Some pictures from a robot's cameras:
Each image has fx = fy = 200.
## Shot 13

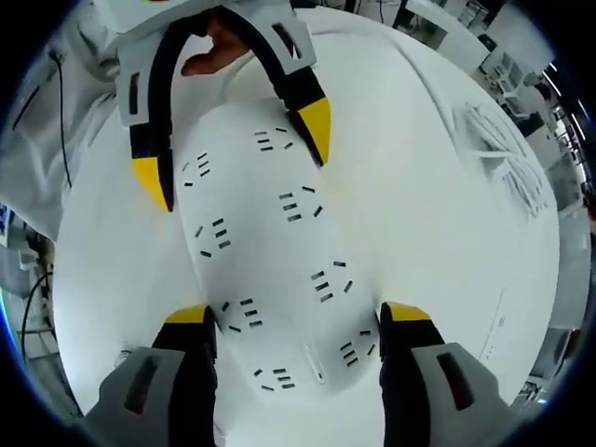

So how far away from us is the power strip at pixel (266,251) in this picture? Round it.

Around 4 inches.

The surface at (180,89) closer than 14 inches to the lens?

Yes.

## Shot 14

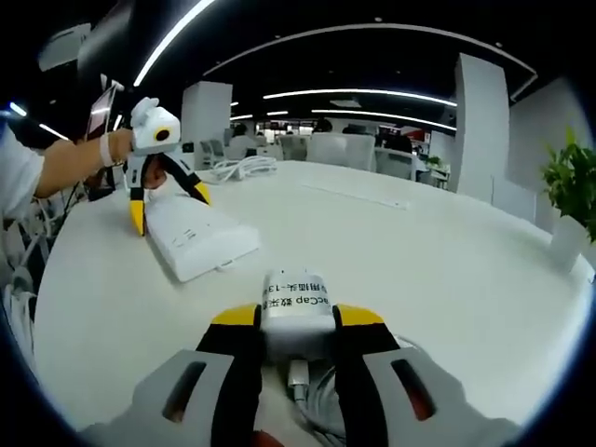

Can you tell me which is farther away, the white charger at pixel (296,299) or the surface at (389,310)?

The surface at (389,310).

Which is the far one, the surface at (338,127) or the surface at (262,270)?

The surface at (338,127).

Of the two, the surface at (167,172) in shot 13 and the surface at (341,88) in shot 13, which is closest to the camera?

The surface at (167,172) in shot 13.

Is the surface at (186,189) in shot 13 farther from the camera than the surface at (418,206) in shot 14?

No.

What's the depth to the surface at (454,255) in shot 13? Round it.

Around 5 inches.

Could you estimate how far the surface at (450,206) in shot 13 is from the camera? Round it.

Around 6 inches.

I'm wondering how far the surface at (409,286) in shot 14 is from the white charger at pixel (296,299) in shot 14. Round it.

Around 5 inches.

